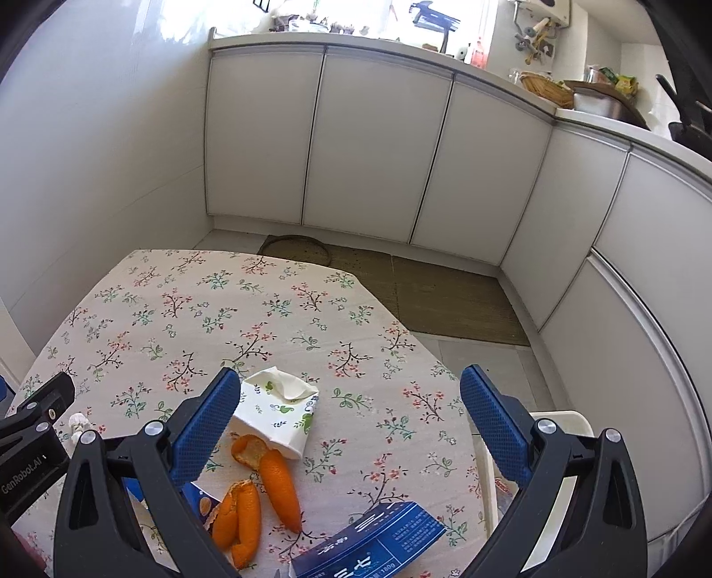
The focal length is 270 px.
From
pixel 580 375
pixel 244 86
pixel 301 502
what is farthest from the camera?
pixel 244 86

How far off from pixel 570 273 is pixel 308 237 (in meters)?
0.916

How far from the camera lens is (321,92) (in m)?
0.676

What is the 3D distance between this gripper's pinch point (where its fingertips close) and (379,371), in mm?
204

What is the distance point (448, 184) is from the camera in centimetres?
83.7

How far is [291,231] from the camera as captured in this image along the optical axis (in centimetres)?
101.9

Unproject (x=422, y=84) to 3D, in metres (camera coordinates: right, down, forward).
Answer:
(0.222, -0.640, 0.636)

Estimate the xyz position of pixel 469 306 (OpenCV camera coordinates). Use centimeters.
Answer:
(41.8, 4.3, 90.0)

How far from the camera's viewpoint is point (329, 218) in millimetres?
956

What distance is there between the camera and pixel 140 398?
0.226m

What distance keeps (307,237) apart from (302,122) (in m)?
0.442

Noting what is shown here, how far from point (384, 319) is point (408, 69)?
29.71 inches

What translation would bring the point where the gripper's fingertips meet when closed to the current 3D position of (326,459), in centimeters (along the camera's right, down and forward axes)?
(-2.4, 12.3, 10.0)

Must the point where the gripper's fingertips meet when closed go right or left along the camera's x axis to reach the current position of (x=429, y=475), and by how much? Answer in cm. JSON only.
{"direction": "right", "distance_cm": 7.9}

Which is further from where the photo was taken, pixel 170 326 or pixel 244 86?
pixel 244 86

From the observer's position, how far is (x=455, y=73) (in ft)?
1.948

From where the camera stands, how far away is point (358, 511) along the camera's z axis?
192 mm

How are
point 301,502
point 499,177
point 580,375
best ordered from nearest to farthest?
point 301,502 → point 580,375 → point 499,177

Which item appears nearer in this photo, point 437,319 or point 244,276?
point 244,276

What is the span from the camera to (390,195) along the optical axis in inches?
34.76

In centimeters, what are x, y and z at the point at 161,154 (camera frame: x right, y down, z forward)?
(-54.7, -40.4, 57.8)

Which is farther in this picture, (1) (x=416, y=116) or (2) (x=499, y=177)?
(2) (x=499, y=177)

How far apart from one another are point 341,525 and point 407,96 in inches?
37.90

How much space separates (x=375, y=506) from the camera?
0.646 feet

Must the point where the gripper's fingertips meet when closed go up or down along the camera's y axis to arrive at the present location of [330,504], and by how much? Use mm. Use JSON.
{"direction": "down", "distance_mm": 153}

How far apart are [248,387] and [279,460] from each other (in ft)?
0.256
